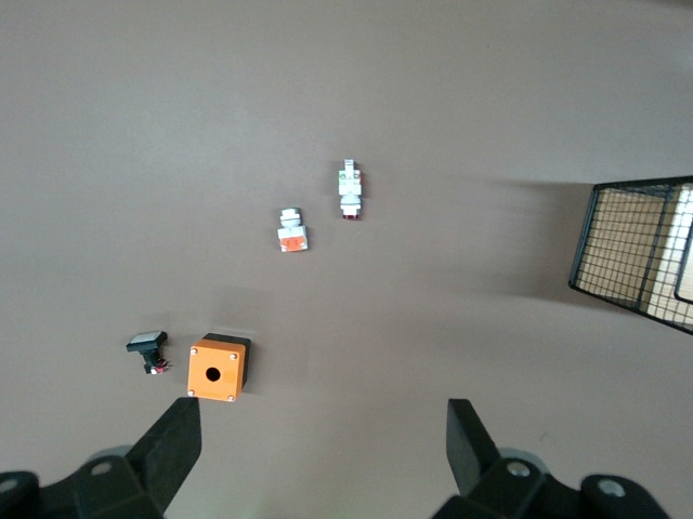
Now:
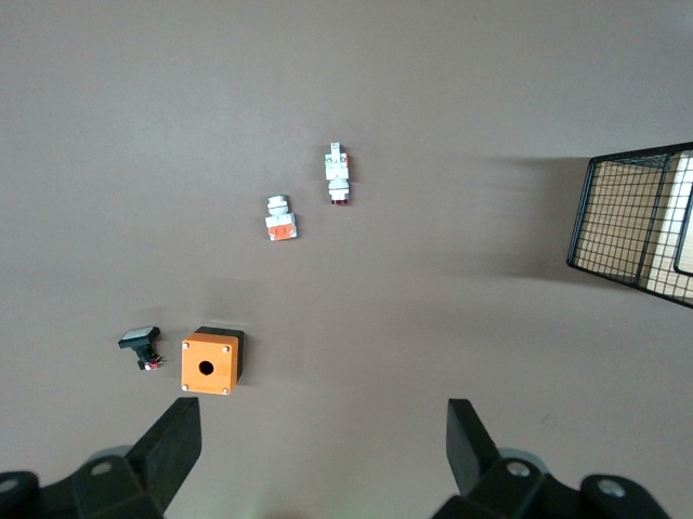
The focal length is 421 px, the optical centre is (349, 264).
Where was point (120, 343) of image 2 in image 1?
[128, 346]
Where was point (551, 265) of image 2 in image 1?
[553, 286]
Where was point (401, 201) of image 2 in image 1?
[410, 218]
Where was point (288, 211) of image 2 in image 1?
[300, 223]
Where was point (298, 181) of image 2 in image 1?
[311, 194]
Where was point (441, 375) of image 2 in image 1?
[442, 390]
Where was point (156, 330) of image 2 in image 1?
[164, 335]
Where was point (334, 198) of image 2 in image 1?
[345, 213]
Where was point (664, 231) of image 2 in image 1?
[665, 259]
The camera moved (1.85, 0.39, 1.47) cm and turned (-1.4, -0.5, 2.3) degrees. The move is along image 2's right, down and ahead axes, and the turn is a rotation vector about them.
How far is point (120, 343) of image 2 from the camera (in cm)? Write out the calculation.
In image 1: (128, 346)
Lens distortion: small
Without the rotation = (128, 346) rotated by (1.4, 0.5, -2.3) degrees = (137, 344)
Parallax in x = 137 - 120 = 17 px
Pixels from centre = 137 - 349 = -212 px
Depth = (focal length * move right - pixels from centre * move ahead) / parallax = (421 * 1.85 - (-212) * 1.47) / 17 = (778.85 - (-311.64)) / 17 = 1090.49 / 17 = 64.1 cm
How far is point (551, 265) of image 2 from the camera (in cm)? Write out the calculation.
In image 1: (553, 286)
Lens distortion: small
Without the rotation = (553, 286) rotated by (1.4, 0.5, -2.3) degrees = (558, 267)
Parallax in x = 558 - 551 = 7 px, too small to triangulate
Estimated depth: about 61.7 cm
